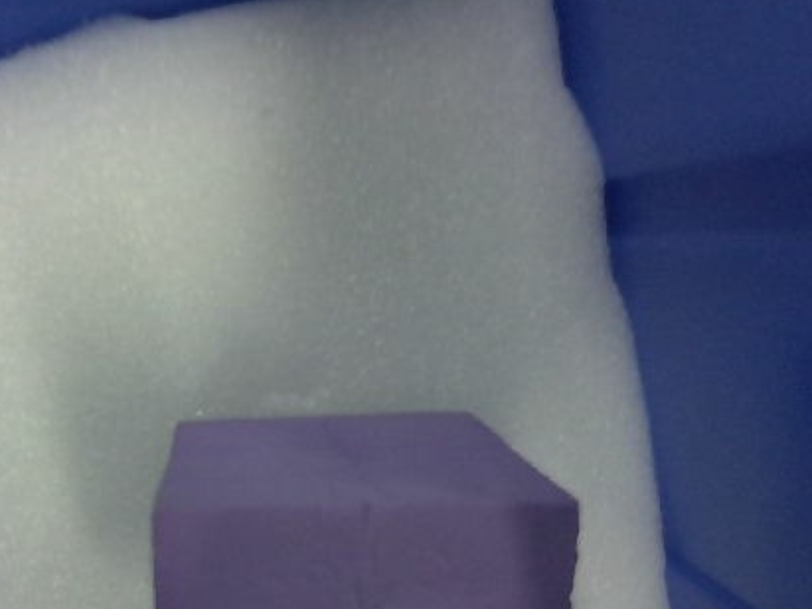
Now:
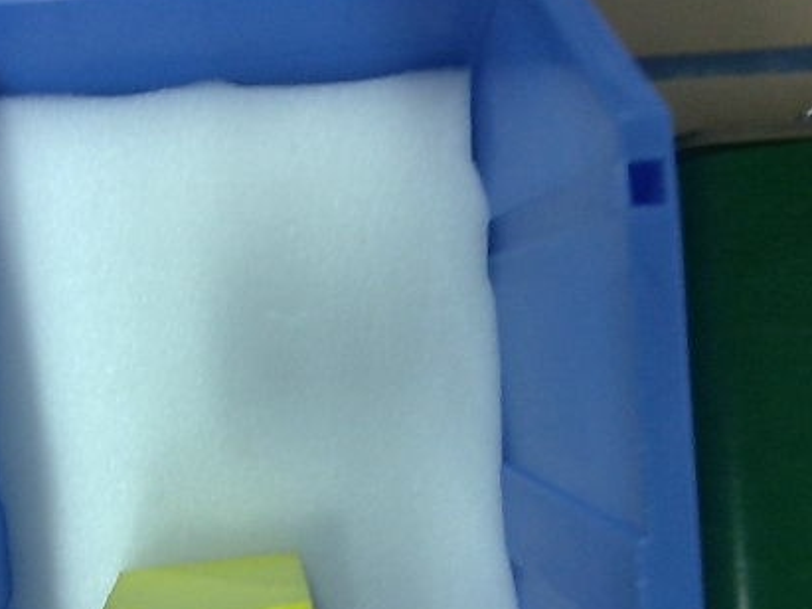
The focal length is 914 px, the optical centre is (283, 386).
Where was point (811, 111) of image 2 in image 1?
out of view
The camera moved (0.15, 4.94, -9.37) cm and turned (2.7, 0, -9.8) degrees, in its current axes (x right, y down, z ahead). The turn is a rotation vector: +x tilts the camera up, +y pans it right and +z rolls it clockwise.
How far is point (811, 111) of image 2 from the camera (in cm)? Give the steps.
Match in image 1: out of view, so can't triangulate
Depth by eye ≈ 33.7 cm
